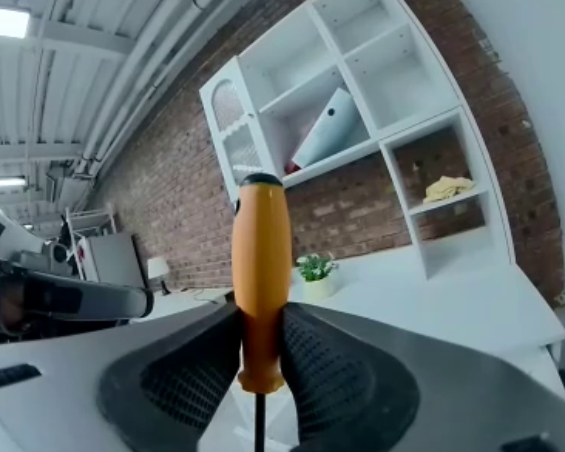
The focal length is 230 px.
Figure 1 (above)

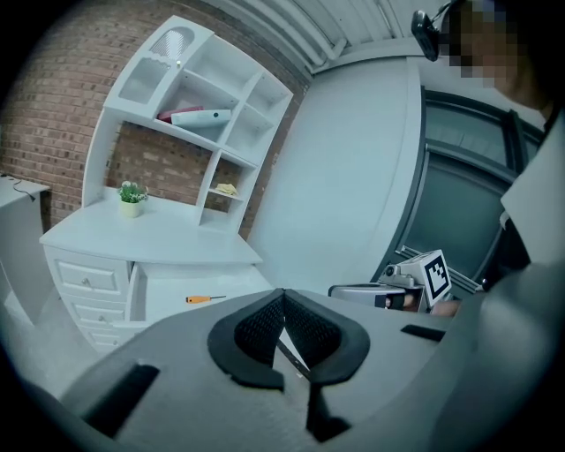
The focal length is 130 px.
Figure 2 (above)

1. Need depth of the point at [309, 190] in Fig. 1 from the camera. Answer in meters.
1.23 meters.
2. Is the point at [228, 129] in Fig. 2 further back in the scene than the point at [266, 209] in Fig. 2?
Nope.
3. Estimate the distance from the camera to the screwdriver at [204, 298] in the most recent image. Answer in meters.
0.45 meters.
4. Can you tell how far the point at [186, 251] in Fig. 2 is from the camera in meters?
0.50 meters.
